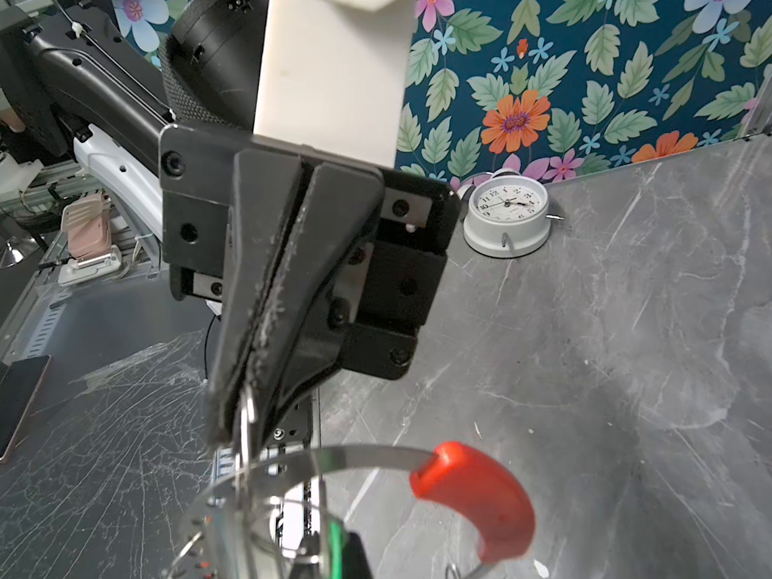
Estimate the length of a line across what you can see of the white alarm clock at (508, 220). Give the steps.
True size ≈ 12.3 cm
Endpoints: (501, 257), (517, 174)
Size in the image = √((517 − 501)² + (257 − 174)²) = 85 px
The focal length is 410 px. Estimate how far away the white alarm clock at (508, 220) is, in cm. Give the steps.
Distance = focal length × true size ÷ size in the image = 410 × 12.3 ÷ 85 = 59.3 cm
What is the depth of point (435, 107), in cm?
63.4
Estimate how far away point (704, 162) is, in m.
0.601
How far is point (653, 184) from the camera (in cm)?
59.7
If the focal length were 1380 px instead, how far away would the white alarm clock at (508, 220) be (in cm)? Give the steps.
Distance = focal length × true size ÷ size in the image = 1380 × 12.3 ÷ 85 = 199.7 cm
